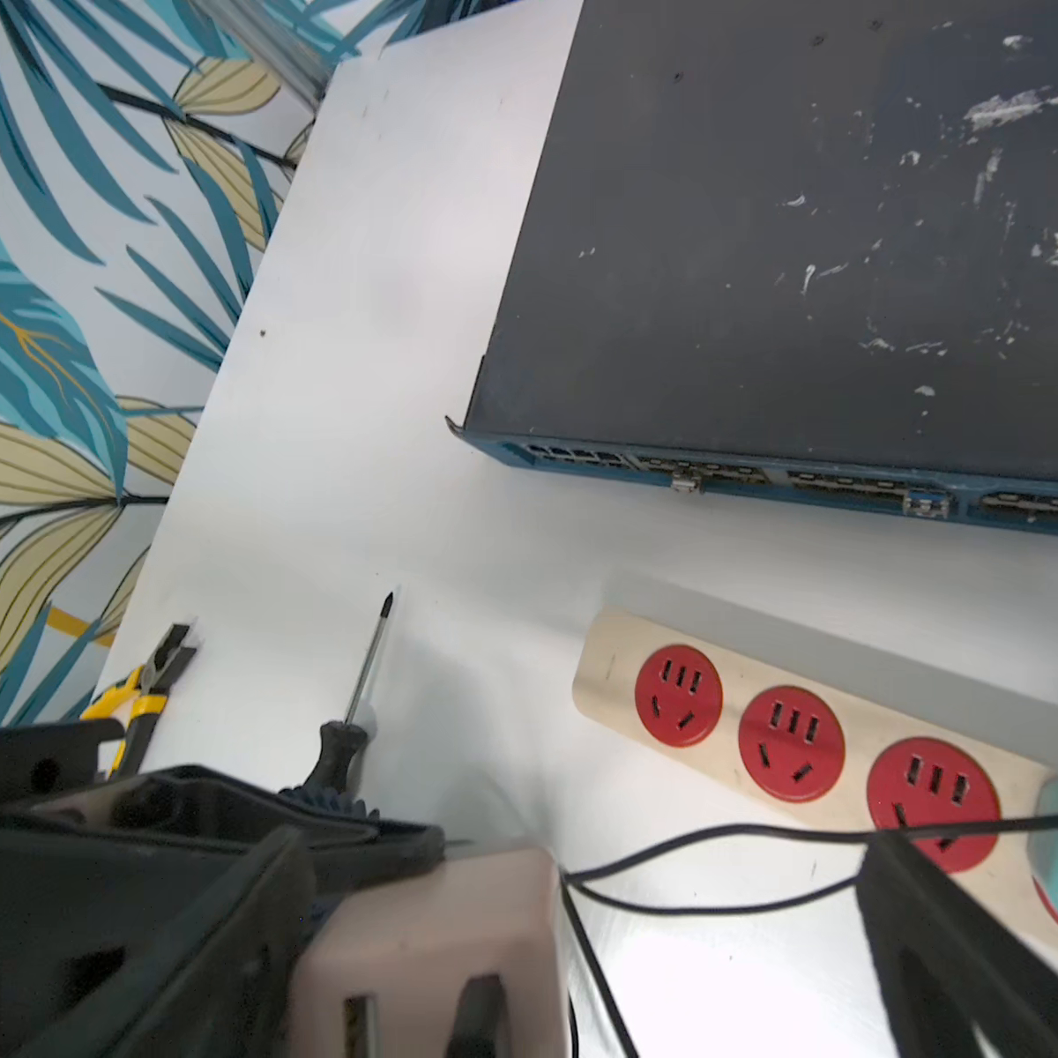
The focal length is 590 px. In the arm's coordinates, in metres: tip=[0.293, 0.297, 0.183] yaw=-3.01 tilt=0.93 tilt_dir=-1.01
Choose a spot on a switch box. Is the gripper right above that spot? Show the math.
Switch box: at (941, 231)
Where the gripper would land: (779, 805)
Offset right in the image ≈ 0.082 m
Offset up in the image ≈ 0.186 m
Image right, in the arm's axes = (cos(yaw), sin(yaw)) = (cos(-3.01), sin(-3.01)) = (-0.991, -0.131)
Image up, in the arm's axes = (-sin(yaw), cos(yaw)) = (0.131, -0.991)
Move = offset right · image right + offset up · image up = 0.082 · (-0.991, -0.131) + 0.186 · (0.131, -0.991) = (-0.057, -0.195) m
New position = tip + move = (0.293, 0.297) + (-0.057, -0.195) = (0.236, 0.102) m
Distance to move = √((-0.057)² + (-0.195)²) = 0.203 m
Lined up (within 0.02 m)? 0.203 ≥ 0.02, so no
